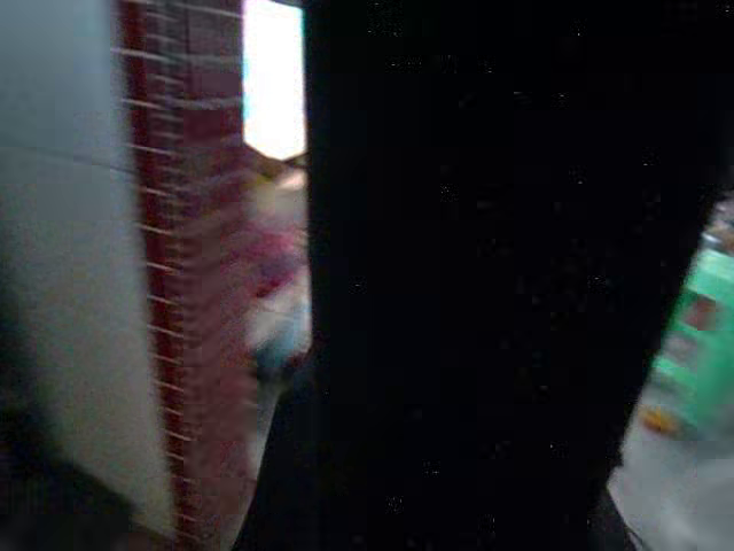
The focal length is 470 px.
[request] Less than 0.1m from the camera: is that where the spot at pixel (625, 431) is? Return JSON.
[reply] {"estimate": true}
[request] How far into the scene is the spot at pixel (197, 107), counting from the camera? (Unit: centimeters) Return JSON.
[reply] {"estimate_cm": 57.8}
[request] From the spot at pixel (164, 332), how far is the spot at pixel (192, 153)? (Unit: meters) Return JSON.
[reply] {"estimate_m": 0.276}
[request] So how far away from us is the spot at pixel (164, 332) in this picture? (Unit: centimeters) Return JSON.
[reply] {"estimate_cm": 70.1}
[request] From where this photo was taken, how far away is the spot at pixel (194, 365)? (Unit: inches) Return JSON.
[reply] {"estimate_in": 28.9}
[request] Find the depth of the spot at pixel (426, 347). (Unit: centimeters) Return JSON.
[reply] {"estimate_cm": 6.0}
